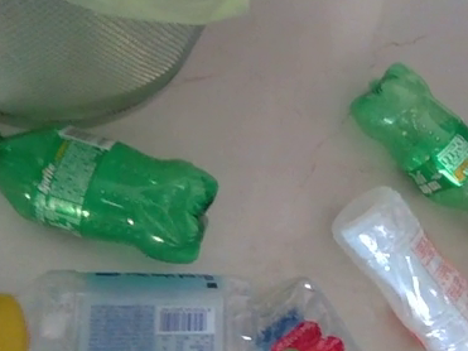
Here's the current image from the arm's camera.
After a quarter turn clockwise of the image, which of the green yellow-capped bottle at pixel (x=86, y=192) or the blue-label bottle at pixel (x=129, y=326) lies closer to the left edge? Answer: the blue-label bottle
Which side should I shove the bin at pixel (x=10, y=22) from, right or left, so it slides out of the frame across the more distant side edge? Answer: left
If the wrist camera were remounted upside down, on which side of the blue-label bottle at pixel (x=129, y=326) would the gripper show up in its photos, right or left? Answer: left
